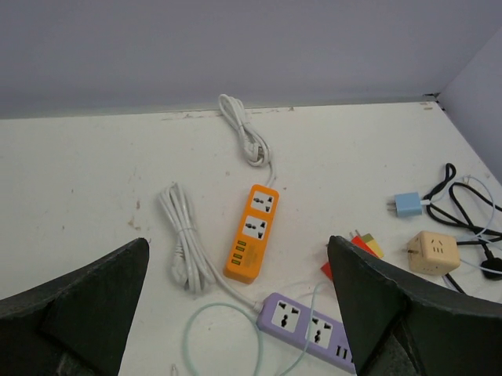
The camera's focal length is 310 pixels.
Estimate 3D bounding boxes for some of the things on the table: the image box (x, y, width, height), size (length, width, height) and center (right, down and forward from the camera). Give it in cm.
1. blue charger: [393, 192, 30, 26]; [4.2, 4.0, 4.1]; [29.3, 3.4, 57.4] cm

